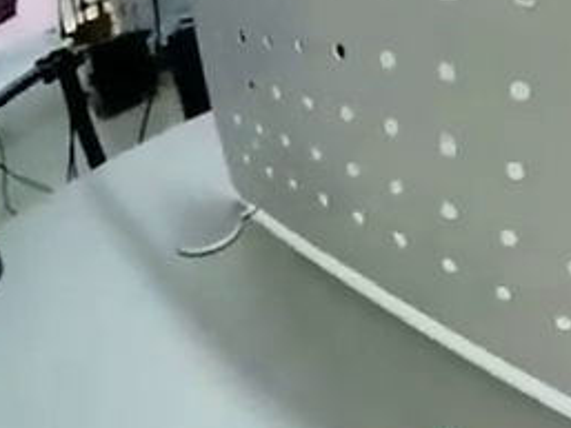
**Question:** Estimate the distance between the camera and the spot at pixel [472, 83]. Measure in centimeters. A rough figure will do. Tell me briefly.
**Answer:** Somewhere near 13 cm.

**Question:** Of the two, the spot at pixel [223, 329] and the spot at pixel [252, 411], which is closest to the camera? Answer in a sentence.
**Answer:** The closer one is the spot at pixel [252, 411].

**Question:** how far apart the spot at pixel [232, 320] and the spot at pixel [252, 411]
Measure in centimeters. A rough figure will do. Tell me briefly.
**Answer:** Straight line: 6 cm.

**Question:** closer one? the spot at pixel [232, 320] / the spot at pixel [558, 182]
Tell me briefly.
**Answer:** the spot at pixel [558, 182]

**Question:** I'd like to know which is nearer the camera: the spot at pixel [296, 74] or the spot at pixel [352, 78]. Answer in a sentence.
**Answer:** The spot at pixel [352, 78] is nearer the lens.

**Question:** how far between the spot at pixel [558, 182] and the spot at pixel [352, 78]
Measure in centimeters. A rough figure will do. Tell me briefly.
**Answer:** approx 9 cm

